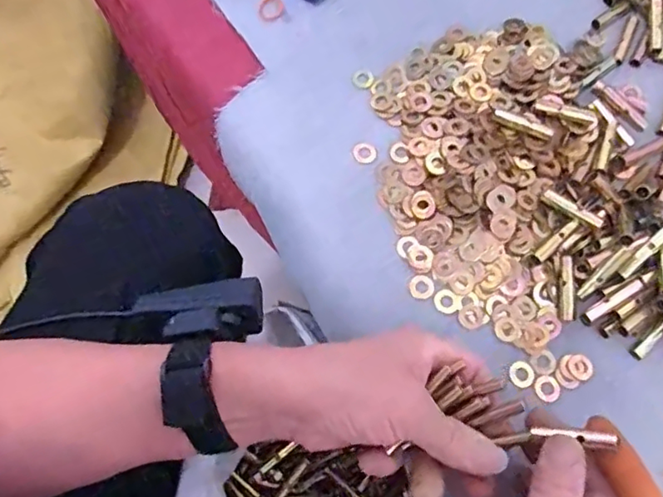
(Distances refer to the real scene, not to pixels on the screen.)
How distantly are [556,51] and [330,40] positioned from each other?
16.8 centimetres

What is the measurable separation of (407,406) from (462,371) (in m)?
0.04

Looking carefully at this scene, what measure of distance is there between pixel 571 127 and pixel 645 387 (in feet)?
0.61

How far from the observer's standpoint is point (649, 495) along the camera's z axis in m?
0.26

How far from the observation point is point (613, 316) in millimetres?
352

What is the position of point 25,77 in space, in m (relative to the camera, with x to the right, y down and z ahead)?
(-0.381, -0.213, 0.724)

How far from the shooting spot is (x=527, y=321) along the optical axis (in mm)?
363

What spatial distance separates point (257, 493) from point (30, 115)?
55.7 cm

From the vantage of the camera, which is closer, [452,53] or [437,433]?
[437,433]

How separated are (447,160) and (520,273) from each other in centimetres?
9.1

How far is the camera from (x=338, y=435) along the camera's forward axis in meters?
0.29

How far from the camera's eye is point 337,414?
0.29 meters

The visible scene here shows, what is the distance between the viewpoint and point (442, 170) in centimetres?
37.8

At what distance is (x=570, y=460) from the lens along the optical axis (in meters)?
0.27

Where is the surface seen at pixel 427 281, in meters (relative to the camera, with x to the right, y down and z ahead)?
(0.065, 0.022, 0.372)

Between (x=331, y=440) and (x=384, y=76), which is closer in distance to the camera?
(x=331, y=440)

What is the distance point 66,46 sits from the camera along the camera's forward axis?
71.3 cm

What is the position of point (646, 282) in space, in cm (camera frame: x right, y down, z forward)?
(20.3, 2.2, 34.9)

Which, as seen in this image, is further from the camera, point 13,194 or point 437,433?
point 13,194

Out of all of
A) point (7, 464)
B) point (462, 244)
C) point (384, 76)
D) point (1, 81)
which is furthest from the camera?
point (1, 81)

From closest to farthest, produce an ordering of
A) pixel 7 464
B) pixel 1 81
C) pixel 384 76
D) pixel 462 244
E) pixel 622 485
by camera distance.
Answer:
pixel 622 485, pixel 7 464, pixel 462 244, pixel 384 76, pixel 1 81

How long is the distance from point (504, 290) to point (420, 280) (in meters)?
0.06

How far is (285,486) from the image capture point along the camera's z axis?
18.97 inches
